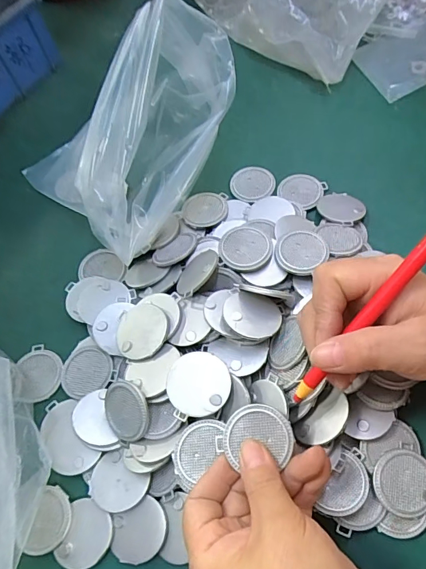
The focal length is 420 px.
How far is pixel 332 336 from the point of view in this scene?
0.698ft

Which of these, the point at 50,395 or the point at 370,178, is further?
the point at 370,178

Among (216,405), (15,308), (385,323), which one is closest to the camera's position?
(385,323)

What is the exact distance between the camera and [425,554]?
0.237 metres

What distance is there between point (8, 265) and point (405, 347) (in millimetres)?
339

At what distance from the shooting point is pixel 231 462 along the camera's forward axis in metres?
0.236

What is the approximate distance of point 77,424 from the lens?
0.950 feet

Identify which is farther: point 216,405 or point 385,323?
point 216,405

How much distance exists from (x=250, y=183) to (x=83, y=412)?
0.240 metres

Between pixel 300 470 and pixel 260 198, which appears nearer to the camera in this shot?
pixel 300 470

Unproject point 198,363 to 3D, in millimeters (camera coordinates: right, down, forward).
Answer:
(-8, 53, 272)

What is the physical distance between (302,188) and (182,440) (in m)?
0.241

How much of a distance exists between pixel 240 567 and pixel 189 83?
0.344 metres

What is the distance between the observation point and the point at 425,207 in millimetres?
354

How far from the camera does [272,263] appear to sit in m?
0.319

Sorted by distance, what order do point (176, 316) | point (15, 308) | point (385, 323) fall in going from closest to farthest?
1. point (385, 323)
2. point (176, 316)
3. point (15, 308)

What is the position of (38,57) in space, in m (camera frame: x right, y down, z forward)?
(-0.181, -0.236, 0.484)

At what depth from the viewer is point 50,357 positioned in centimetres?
33.7

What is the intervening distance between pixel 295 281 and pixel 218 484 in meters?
0.156

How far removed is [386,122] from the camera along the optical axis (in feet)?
1.344

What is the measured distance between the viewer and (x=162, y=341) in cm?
29.5

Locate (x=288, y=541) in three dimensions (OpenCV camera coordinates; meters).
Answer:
(0.034, 0.116, 0.177)

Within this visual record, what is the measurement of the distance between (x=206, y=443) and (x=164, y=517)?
58 millimetres
